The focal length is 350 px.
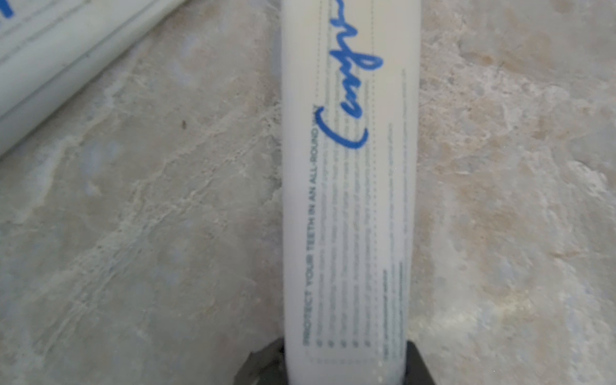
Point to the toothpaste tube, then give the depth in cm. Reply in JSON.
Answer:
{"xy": [349, 164], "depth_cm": 8.9}

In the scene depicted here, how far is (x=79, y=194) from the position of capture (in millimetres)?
110

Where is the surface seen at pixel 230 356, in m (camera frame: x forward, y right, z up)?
(0.107, -0.021, -0.042)

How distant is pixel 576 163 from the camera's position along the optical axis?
4.15 inches

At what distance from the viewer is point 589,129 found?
10.6 centimetres

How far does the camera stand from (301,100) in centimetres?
9.2

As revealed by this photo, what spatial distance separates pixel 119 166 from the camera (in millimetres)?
110

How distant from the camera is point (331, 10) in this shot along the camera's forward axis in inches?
3.75

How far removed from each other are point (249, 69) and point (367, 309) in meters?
0.075

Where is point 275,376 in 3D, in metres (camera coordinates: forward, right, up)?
(0.084, -0.007, -0.038)

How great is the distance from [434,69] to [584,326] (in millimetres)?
88

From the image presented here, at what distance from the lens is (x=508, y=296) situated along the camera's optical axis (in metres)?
0.105

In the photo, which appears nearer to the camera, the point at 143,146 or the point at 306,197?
the point at 306,197

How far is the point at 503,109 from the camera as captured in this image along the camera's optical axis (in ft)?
0.352

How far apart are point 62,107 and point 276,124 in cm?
6.3

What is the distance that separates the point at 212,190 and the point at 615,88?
0.450 ft
